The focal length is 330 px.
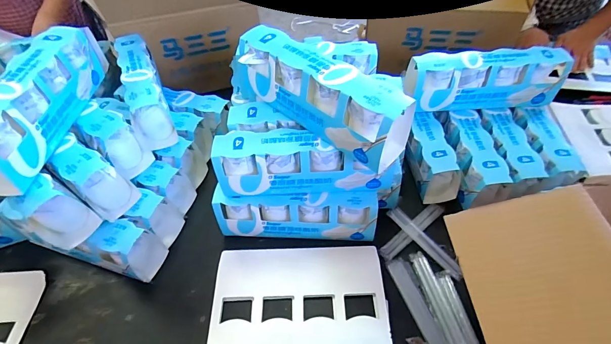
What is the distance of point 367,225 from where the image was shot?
54.5 centimetres

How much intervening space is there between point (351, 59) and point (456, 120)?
23.2cm

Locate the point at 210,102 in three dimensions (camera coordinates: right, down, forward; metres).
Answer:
(-0.200, -0.146, 0.696)

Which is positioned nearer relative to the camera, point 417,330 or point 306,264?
point 417,330

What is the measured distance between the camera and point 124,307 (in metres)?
0.536

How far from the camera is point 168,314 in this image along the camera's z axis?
0.528 m

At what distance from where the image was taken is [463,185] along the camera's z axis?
596mm

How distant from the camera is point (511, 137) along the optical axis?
1.945 ft

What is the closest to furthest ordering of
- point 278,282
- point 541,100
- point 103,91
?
point 278,282, point 541,100, point 103,91

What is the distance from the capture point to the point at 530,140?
0.600 meters

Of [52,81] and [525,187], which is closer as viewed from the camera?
[52,81]

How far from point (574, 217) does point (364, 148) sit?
24.5 cm

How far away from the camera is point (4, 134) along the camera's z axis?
0.405 meters

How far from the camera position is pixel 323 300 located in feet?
1.718

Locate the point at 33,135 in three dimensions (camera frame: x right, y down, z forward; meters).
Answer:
(-0.368, -0.049, 0.446)

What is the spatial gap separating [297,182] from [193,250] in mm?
241

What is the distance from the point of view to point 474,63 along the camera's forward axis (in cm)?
57.2

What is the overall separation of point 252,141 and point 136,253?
0.263 m

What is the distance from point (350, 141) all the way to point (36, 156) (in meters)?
0.427

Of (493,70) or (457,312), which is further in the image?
(493,70)

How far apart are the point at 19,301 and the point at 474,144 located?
0.814 m

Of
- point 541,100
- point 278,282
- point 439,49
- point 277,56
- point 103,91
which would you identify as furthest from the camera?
point 103,91

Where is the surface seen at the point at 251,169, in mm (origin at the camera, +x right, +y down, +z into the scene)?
(-83, -4, 504)
